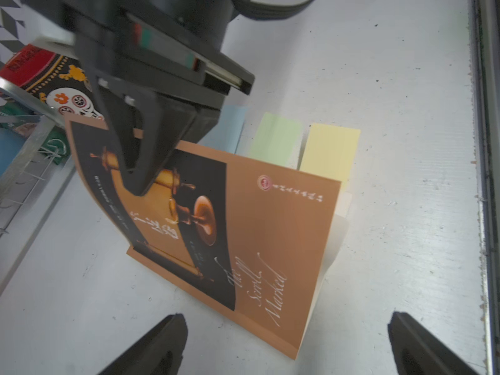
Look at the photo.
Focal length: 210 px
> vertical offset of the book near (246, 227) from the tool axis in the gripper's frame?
In the gripper's frame, the book near (246, 227) sits relative to its pointing line, up or down, at 0.6 inches up.
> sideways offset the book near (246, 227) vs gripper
For the fingers to line up with the book near (246, 227), the hand should shift 0.4 inches to the left.
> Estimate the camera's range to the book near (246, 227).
From where the picture was taken, the book near (246, 227) is about 4.9 inches away.
